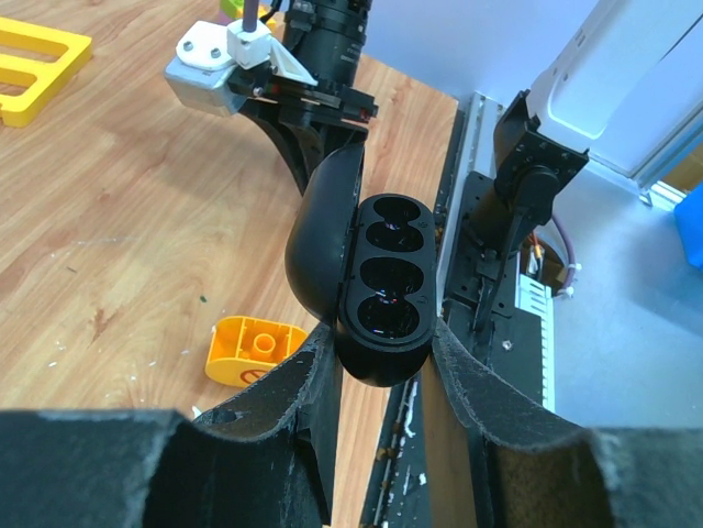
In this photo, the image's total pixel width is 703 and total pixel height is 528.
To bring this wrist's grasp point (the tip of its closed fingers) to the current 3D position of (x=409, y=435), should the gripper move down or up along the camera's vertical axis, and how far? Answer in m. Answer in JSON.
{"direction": "down", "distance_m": 0.105}

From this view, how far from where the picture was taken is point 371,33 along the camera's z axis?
2.249ft

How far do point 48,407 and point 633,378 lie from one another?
1.583ft

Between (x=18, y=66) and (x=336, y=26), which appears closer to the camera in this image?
(x=336, y=26)

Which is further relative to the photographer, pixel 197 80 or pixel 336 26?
pixel 336 26

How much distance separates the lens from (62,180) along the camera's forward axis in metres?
0.38

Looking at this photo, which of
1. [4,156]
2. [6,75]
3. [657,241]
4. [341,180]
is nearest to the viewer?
[341,180]

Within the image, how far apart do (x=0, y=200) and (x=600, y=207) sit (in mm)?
653

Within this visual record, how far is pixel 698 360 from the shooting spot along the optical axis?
49.8cm

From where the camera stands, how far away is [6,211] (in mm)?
349

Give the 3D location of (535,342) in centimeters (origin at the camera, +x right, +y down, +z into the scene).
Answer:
(17.2, 7.3, 43.1)

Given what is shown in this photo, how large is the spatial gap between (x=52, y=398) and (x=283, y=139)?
0.23 m

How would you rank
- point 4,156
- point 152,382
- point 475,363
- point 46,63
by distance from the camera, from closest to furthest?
1. point 475,363
2. point 152,382
3. point 4,156
4. point 46,63

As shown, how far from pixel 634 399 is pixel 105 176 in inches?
20.01

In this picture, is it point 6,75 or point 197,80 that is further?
point 6,75

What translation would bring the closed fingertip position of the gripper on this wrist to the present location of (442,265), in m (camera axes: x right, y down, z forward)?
(0.078, -0.017, 0.310)

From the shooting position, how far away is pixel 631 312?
0.51 metres

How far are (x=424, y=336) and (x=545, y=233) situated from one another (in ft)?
1.61

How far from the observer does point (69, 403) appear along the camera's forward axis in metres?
0.29

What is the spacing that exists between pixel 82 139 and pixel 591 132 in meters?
0.42

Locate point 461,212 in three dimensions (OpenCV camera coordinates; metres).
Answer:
(0.119, -0.055, 0.503)

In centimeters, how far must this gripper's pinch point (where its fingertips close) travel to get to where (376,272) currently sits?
3.2

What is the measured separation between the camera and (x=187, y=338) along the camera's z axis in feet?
1.10

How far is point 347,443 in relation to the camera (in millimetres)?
323

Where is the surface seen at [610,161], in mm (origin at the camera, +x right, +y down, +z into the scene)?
(399, -159, 701)

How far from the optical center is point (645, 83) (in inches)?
24.15

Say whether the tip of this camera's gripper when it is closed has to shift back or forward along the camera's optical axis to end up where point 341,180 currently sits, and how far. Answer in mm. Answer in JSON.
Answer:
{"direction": "back", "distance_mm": 23}
